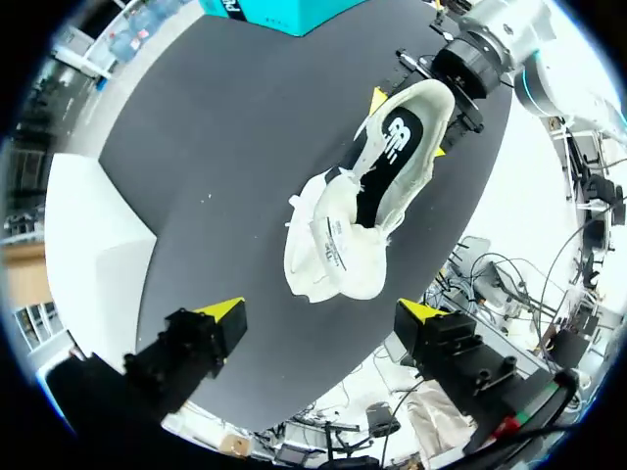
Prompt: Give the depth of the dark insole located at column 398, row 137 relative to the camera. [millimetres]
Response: Maybe 219 mm.

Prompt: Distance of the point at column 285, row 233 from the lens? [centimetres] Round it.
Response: Depth: 27 cm.

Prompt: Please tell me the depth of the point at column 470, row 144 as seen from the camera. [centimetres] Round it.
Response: The depth is 26 cm.

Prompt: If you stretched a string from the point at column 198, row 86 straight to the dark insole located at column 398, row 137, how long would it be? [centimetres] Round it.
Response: Approximately 32 cm.

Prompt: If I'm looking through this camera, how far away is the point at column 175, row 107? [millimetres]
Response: Around 241 mm.

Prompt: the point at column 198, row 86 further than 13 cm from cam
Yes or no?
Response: yes

